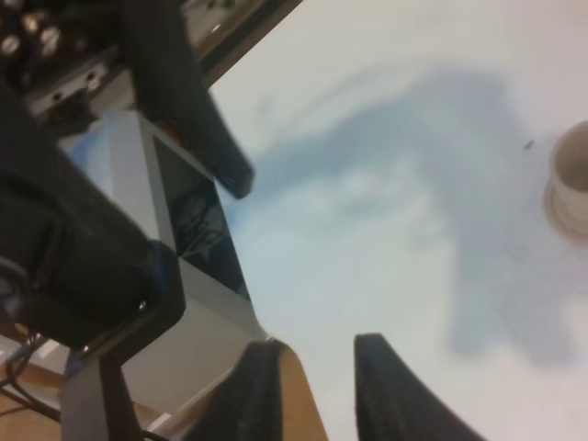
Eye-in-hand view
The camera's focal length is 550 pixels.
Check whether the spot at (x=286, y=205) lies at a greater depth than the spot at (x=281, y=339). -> yes
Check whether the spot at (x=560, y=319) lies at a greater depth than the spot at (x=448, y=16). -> no
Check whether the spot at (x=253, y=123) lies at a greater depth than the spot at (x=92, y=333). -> yes
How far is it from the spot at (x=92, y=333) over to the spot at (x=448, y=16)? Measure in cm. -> 47.6 centimetres
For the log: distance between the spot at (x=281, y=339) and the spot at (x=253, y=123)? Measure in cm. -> 30.5 centimetres
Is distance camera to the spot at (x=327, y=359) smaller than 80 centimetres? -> yes
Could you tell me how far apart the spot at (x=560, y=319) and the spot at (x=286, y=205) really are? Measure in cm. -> 28.4 centimetres
